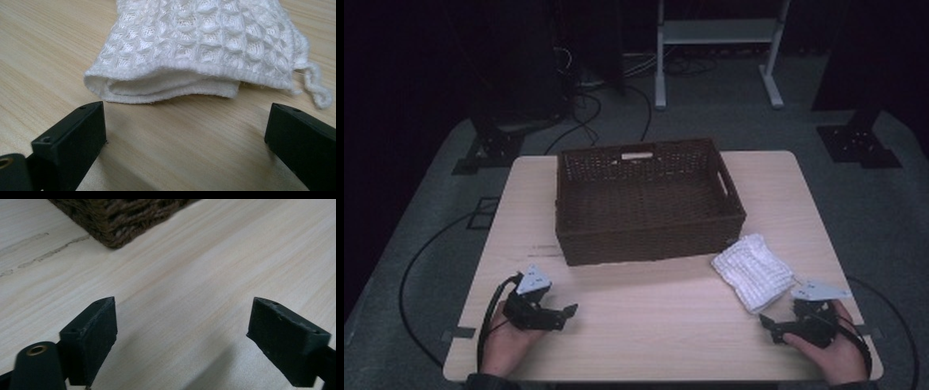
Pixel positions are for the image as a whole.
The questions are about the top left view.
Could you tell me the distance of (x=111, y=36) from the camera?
0.346 ft

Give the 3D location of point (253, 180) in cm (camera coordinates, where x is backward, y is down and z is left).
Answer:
(-8.6, 4.3, -4.3)

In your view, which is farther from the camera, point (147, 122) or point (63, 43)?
point (63, 43)

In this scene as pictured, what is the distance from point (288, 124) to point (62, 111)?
0.389 feet

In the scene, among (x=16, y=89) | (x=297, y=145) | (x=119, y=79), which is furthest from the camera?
(x=16, y=89)

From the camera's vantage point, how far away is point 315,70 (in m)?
0.113

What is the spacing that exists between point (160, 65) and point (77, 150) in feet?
0.156

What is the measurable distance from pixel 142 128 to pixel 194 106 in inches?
1.33

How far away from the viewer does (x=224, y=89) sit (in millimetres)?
95

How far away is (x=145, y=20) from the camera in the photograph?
90 millimetres

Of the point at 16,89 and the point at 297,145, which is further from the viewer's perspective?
the point at 16,89

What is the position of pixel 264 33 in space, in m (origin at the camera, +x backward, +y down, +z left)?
(-0.094, -0.034, -0.053)

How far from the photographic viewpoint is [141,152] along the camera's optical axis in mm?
92

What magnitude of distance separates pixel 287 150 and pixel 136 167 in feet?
0.230

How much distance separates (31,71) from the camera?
0.118 meters

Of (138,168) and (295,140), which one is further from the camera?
(138,168)

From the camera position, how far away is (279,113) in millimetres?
74

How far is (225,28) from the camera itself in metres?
0.081

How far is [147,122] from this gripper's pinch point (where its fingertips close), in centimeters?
2.6

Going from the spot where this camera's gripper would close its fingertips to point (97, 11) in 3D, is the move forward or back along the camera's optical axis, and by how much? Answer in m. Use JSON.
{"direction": "forward", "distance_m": 0.036}

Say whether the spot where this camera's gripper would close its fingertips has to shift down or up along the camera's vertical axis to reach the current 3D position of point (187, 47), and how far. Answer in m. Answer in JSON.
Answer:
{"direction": "up", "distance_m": 0.029}

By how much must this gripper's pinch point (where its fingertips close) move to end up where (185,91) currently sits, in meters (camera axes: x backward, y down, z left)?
(0.016, -0.009, -0.001)

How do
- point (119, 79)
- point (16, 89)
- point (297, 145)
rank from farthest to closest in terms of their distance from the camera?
1. point (16, 89)
2. point (119, 79)
3. point (297, 145)

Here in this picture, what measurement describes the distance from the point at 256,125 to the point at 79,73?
119mm

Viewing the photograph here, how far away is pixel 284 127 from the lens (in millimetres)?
72

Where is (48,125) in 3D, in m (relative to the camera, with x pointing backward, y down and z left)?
(-0.100, 0.018, 0.069)

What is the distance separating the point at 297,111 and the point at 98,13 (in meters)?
0.157
